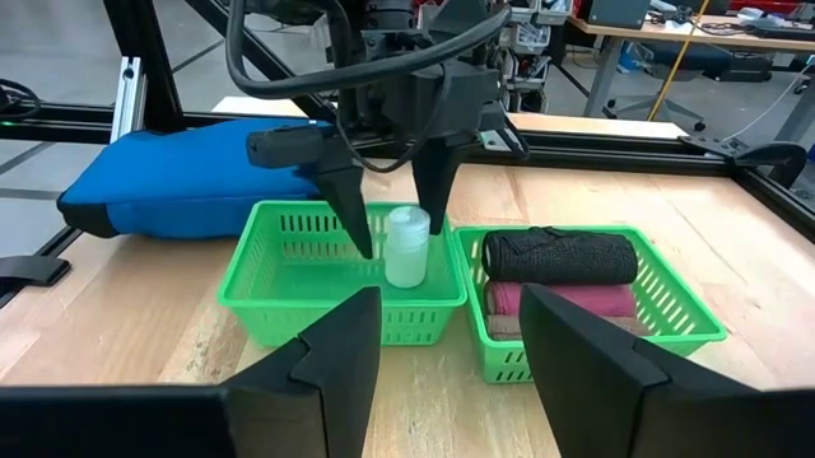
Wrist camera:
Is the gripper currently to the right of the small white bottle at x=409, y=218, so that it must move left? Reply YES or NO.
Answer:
YES
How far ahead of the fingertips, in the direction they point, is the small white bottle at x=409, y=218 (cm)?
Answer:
Close to 19.3 cm.
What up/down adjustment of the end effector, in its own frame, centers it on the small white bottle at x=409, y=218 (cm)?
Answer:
The gripper should go 4.2 cm down.
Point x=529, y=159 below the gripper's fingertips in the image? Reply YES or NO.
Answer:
NO.
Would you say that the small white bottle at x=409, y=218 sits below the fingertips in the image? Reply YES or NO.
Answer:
NO.
